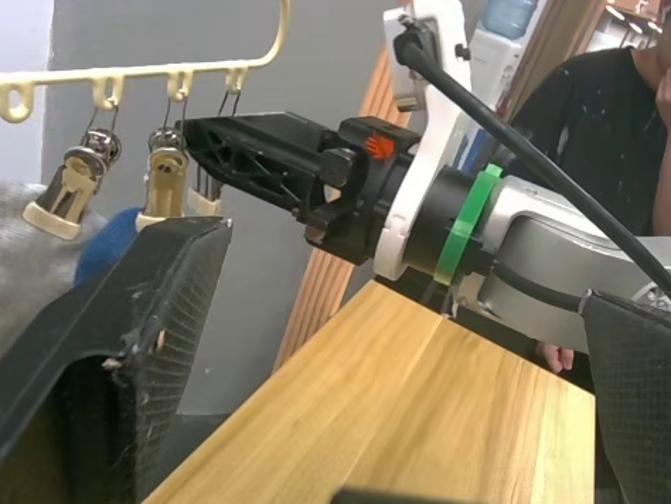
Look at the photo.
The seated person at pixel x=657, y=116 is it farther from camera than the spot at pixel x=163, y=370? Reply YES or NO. YES
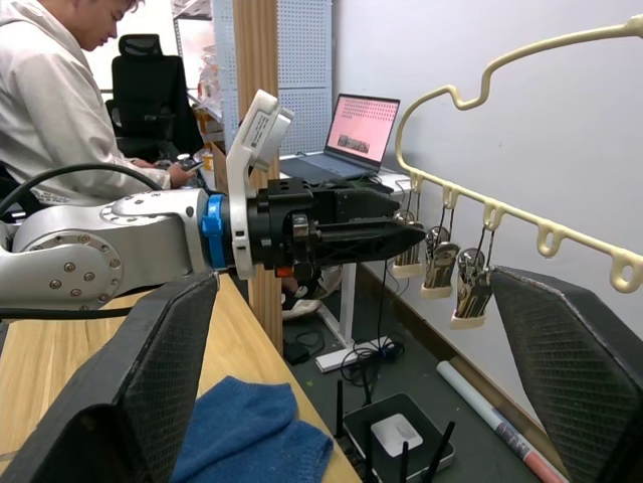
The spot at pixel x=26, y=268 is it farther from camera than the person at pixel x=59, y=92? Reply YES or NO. NO
